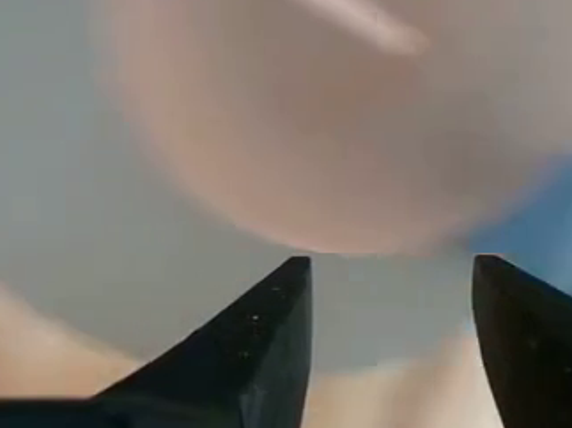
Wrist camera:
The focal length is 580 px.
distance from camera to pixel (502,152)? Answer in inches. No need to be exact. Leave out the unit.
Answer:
11
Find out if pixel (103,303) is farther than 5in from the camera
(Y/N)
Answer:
Y
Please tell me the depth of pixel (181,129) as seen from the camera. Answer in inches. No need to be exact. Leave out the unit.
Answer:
10
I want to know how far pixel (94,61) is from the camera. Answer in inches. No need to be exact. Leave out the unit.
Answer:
9
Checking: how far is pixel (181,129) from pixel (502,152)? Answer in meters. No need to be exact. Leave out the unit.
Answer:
0.15
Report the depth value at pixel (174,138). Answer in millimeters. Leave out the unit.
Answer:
245
